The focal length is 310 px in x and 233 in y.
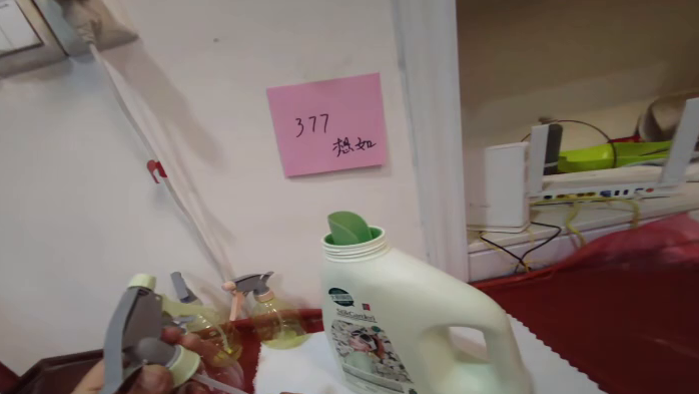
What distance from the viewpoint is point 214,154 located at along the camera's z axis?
42.1 cm

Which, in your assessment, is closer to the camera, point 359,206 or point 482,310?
point 482,310

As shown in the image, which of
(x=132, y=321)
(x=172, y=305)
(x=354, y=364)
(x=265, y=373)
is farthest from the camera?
(x=265, y=373)

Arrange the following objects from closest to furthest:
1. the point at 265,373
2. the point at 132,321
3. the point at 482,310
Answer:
the point at 132,321 → the point at 482,310 → the point at 265,373

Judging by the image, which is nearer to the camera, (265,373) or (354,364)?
(354,364)

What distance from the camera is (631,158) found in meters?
0.875

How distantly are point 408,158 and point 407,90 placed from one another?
0.337 feet

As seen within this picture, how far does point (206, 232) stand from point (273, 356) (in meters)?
0.270

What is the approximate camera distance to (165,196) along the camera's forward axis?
1.388 ft

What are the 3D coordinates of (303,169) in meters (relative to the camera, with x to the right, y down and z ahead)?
(-0.065, -0.048, 0.451)

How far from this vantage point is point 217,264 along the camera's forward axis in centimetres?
45.9

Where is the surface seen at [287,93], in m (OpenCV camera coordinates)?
(-0.080, -0.163, 0.427)

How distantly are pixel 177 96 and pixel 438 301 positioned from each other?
0.417 meters

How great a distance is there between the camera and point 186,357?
0.157 meters

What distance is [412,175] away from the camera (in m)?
0.484

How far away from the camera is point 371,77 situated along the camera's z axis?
44.3 centimetres

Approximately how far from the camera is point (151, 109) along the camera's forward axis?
39.3 centimetres

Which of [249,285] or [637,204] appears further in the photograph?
[637,204]

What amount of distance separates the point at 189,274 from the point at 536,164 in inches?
25.92

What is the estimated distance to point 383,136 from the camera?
1.513 feet

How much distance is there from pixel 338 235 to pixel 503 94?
0.744m

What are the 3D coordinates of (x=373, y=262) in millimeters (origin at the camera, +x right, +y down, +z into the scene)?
(20, 71, 260)

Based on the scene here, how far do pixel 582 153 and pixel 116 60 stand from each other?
0.917 m
